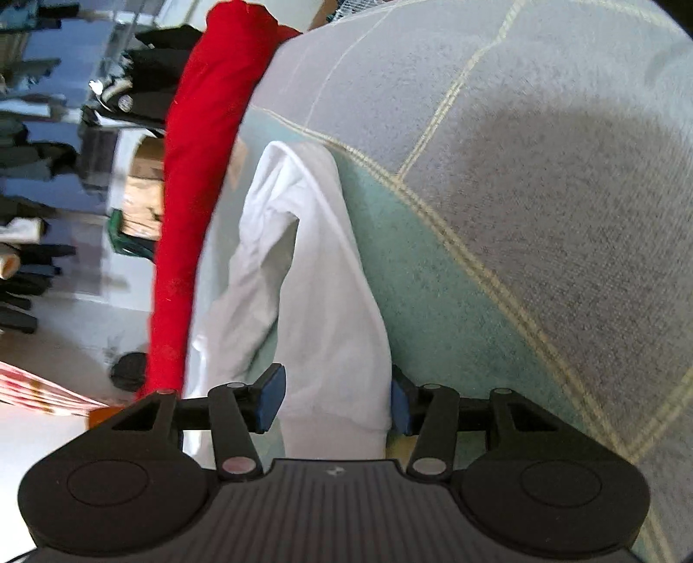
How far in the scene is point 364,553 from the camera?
3.9 cm

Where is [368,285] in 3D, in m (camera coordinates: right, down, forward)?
(0.019, -0.007, 0.168)

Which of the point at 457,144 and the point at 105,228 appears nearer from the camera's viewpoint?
the point at 457,144

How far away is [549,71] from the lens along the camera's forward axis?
3.49 inches

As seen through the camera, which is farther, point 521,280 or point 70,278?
point 70,278

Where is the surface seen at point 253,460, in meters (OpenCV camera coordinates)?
(-0.018, 0.036, 0.064)

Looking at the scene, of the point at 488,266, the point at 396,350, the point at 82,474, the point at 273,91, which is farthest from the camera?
the point at 273,91

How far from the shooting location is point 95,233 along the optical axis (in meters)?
2.16

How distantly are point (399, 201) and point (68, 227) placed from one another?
299.3 centimetres

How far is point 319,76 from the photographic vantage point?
0.28 m

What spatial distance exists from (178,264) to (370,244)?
609mm

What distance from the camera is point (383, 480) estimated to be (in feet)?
0.19

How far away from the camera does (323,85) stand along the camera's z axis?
27.0 cm

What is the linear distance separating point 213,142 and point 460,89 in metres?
0.55

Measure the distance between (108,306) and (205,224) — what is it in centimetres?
269.3

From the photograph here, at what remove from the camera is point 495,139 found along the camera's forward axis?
4.60 inches

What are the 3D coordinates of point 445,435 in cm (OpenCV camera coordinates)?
(2.9, 3.5, 7.5)

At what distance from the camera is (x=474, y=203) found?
0.13 metres

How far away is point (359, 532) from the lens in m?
0.04

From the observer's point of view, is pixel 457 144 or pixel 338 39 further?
pixel 338 39

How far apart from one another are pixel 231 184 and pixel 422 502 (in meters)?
0.59

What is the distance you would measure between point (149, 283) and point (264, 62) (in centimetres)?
263.0

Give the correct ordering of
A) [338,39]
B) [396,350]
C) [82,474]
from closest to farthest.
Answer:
[82,474], [396,350], [338,39]
